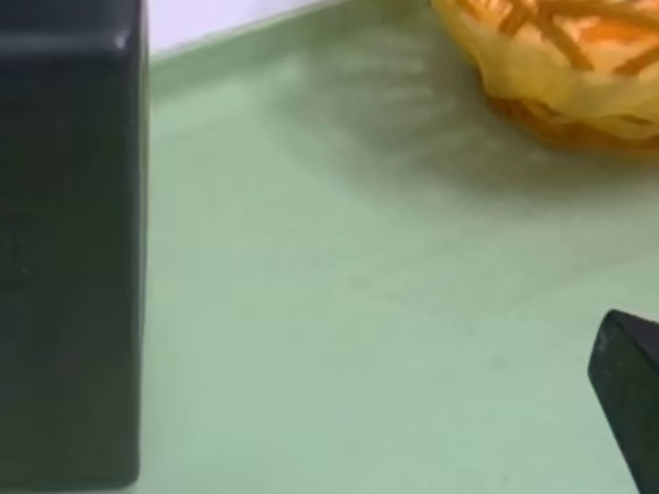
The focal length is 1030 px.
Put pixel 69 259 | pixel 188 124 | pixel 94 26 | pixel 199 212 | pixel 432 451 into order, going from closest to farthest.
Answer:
pixel 94 26, pixel 69 259, pixel 432 451, pixel 199 212, pixel 188 124

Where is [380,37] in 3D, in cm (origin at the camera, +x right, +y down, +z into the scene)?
(1.2, -5.5, 29.1)

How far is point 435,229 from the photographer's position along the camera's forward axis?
0.804 ft

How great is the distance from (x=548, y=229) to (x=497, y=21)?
1.91 inches

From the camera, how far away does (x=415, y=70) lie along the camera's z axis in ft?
0.930

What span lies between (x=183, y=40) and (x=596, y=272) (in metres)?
0.124

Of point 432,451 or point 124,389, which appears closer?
point 124,389

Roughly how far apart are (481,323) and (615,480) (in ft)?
0.139

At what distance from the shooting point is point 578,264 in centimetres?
24.2

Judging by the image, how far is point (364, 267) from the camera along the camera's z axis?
0.234 m

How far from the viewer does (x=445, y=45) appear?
29.2 centimetres

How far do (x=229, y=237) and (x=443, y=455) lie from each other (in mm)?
70

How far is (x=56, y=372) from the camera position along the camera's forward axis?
15.3 centimetres

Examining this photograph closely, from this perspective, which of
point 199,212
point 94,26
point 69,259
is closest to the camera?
point 94,26

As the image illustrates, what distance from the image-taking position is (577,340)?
0.226 meters

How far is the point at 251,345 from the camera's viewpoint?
216 mm

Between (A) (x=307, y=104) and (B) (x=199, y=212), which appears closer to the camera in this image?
(B) (x=199, y=212)

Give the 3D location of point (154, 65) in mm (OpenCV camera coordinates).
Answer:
(-44, -45, 258)

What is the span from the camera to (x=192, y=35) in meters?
0.287

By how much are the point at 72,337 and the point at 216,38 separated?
5.35 inches

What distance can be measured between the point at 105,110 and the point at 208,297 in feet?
0.358

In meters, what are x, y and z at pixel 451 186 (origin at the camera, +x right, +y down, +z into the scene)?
(0.027, -0.013, 0.255)

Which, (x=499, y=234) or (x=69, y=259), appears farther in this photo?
(x=499, y=234)
